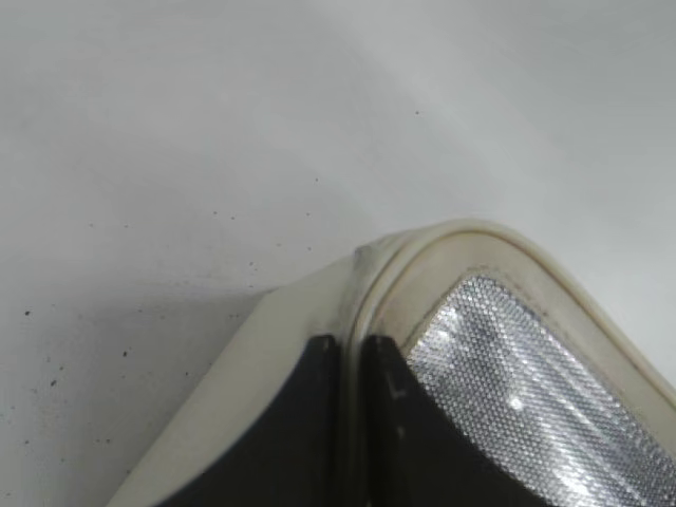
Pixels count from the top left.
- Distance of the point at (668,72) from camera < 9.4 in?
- no
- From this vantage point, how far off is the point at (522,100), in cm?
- 35.3 cm
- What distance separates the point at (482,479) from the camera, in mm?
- 67 mm
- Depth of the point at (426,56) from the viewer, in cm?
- 33.8 cm
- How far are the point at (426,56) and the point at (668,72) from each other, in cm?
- 20.4 cm
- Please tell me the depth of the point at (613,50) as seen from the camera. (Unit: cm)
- 38.7 cm
